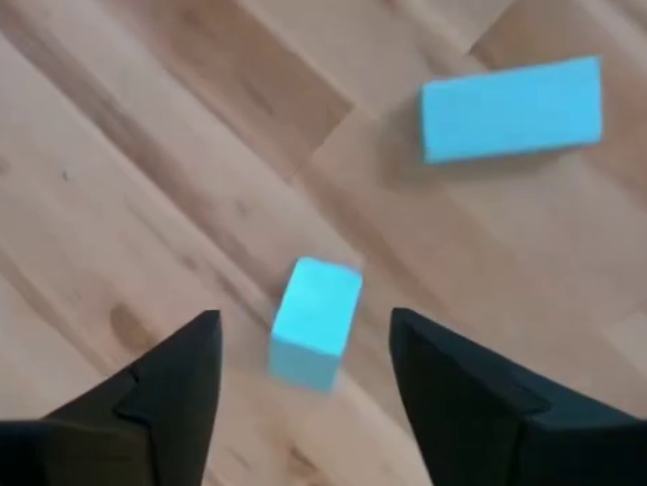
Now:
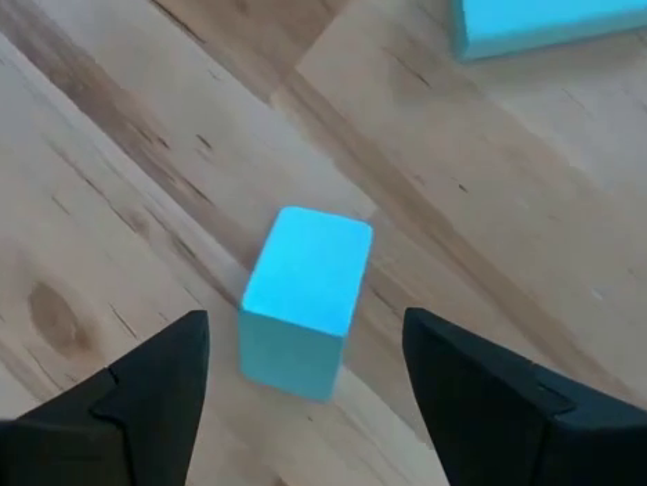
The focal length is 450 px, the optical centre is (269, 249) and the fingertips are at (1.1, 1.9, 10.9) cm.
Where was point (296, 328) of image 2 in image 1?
[308, 347]
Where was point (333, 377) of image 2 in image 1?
[332, 380]
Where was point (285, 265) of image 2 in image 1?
[301, 300]
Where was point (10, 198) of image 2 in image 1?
[95, 242]
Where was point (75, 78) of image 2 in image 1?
[145, 155]
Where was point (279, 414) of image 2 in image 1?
[296, 402]
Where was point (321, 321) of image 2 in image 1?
[324, 343]
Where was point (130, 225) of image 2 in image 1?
[187, 265]
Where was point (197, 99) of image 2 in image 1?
[236, 177]
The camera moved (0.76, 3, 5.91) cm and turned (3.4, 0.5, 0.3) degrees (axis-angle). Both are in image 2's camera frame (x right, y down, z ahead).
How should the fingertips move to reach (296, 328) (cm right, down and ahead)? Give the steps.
In image 1: (308, 347)
Lens distortion: small
With the camera's turn undone = (308, 347) rotated by (-3.4, -0.5, -0.3) degrees = (305, 375)
Disparity in y = 375 − 328 = 47 px
Pixels from centre = 375 − 249 = 126 px
Depth = (focal length × move down − pixels from centre × move ahead) / disparity = (450 × 3 − 126 × 5.91) / 47 = (1350 − 744.66) / 47 = 605.34 / 47 = 12.9 cm
Right of the camera = (x − centre x) × depth / focal length = (296 − 269) × 12.9 / 450 = 0.8 cm
Down from the camera = (y − centre y) × depth / focal length = (328 − 249) × 12.9 / 450 = 2.3 cm
Offset = (right, down, depth) − fingertips = (0.8, 2.3, 12.9) − (1.1, 1.9, 10.9) = (-0.3, 0.4, 2.0) cm
If I closed now, would that point be between the fingertips? no
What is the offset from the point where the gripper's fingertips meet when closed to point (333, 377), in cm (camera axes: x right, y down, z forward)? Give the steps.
In image 1: (332, 380)
Lens distortion: small
With the camera's turn undone = (332, 380) rotated by (-3.4, -0.5, -0.3) degrees = (330, 409)
Disparity in y = 409 − 377 = 32 px
Pixels from centre = 409 − 249 = 160 px
Depth = (focal length × move down − pixels from centre × move ahead) / disparity = (450 × 3 − 160 × 5.91) / 32 = (1350 − 945.6) / 32 = 404.4 / 32 = 12.6 cm
Right of the camera = (x − centre x) × depth / focal length = (333 − 269) × 12.6 / 450 = 1.8 cm
Down from the camera = (y − centre y) × depth / focal length = (377 − 249) × 12.6 / 450 = 3.6 cm
Offset = (right, down, depth) − fingertips = (1.8, 3.6, 12.6) − (1.1, 1.9, 10.9) = (0.7, 1.7, 1.7) cm
If I closed now, would that point be between the fingertips? no
